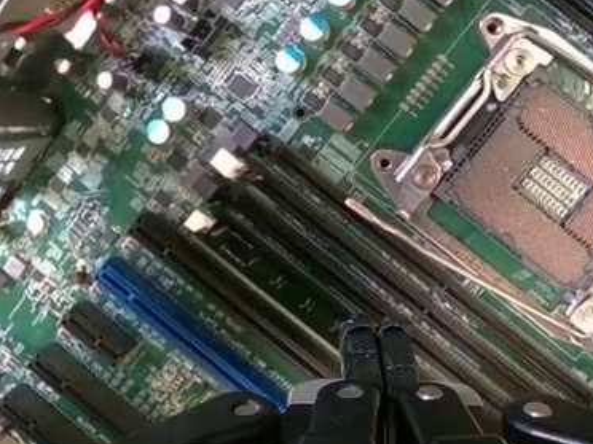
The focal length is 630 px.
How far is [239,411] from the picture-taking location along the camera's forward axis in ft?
0.352

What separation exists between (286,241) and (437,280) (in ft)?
0.167

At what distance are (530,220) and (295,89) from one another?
0.087 metres

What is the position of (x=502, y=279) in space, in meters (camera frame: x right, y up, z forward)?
(0.068, -0.019, 0.204)

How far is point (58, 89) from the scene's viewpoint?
8.61 inches

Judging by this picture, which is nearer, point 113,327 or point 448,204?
point 448,204

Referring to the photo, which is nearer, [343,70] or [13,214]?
[343,70]

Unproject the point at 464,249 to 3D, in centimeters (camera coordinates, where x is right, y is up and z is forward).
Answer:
(5.5, -0.9, 20.4)

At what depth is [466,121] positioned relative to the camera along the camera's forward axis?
0.637 ft

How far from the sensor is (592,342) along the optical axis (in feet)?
0.655

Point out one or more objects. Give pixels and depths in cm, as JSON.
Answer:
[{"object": "CPU socket", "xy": [547, 177], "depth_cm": 19.7}]

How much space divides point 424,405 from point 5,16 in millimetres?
161

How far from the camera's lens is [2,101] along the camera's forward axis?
0.656ft

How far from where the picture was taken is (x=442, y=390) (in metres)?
0.117

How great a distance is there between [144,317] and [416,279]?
0.093m

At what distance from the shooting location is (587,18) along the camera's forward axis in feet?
0.601

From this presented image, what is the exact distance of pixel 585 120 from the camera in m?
0.191

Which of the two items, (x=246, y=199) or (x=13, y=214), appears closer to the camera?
(x=246, y=199)
